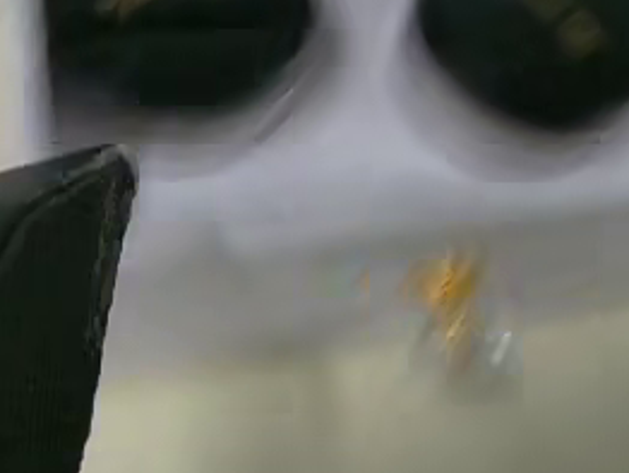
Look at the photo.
What's the distance to the spot at pixel (20, 212) from the camera position (mm)?
It's 76 millimetres away.
How far away does the spot at pixel (510, 442) sit from the point where this was shot (mm)?
Estimated at 185 millimetres.
Depth reading at the spot at pixel (25, 147) (mm)?
Roughly 140 millimetres from the viewpoint.
Distance of the spot at pixel (462, 97) from the lens (mm)?
Close to 183 millimetres.
At what distance from the camera does the spot at pixel (44, 10) appear (mm)?
Roughly 161 millimetres from the viewpoint.
Let me check the distance from the spot at pixel (510, 442) to the spot at pixel (20, 212). (in mm)
It comes to 131 millimetres.
